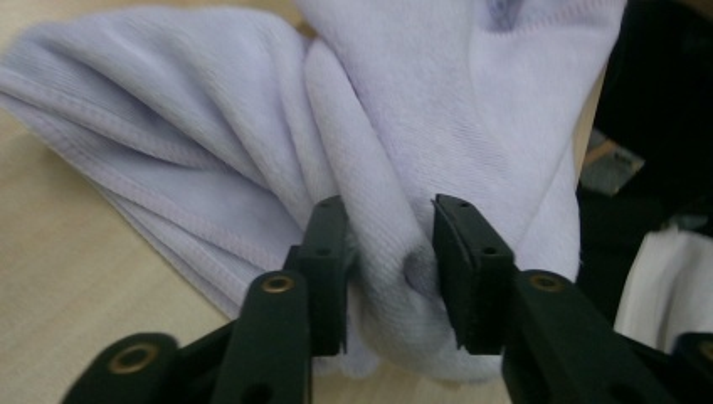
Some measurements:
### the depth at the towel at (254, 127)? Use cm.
11

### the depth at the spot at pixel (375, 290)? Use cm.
9

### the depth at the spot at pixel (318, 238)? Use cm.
8

